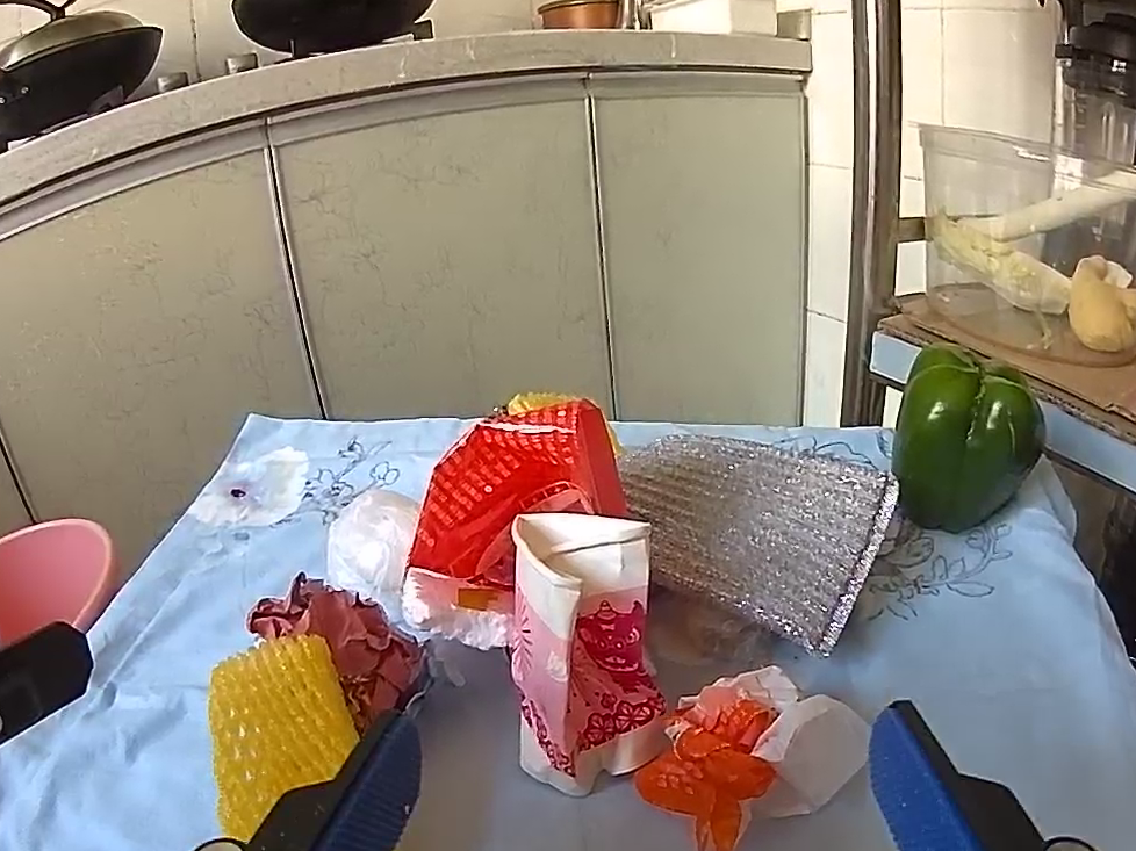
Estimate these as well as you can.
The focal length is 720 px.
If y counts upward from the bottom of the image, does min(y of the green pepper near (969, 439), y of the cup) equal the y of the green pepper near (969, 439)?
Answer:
No.
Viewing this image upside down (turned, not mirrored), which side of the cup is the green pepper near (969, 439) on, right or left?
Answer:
Left.
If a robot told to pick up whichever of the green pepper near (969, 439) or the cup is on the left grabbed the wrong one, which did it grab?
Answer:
The green pepper.
